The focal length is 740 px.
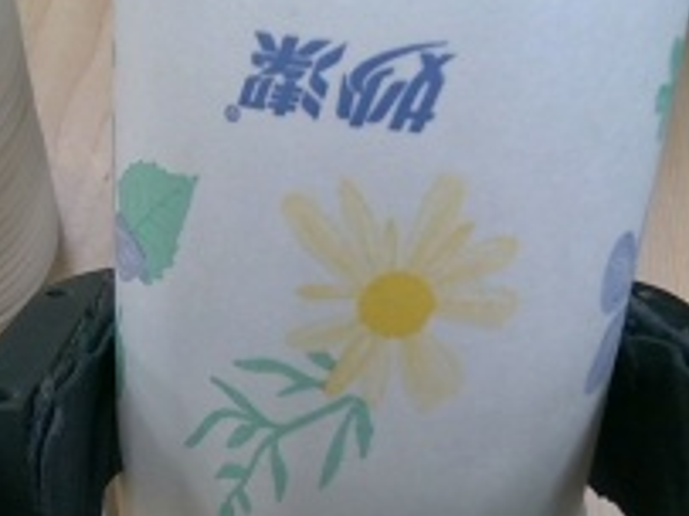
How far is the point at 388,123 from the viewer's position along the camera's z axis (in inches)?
2.32

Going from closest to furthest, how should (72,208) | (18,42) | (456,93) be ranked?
(456,93) → (18,42) → (72,208)

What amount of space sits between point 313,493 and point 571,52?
4.3cm

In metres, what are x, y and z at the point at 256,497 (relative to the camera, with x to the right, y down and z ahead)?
(-0.008, 0.023, 0.068)

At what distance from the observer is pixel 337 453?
6.5cm

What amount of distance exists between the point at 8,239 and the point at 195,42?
13.1cm

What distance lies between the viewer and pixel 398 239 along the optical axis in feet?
0.20

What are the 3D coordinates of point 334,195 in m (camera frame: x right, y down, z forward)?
(-0.001, -0.005, 0.061)

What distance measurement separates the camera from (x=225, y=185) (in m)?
0.06

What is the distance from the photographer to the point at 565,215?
0.07m

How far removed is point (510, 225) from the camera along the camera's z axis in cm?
6.3

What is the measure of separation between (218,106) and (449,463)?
0.04 meters

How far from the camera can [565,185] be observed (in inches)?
2.51

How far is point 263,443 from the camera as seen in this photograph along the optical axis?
6.6 centimetres

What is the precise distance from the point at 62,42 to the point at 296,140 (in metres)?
0.21

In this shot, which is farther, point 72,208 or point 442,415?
point 72,208

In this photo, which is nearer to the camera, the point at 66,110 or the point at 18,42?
the point at 18,42
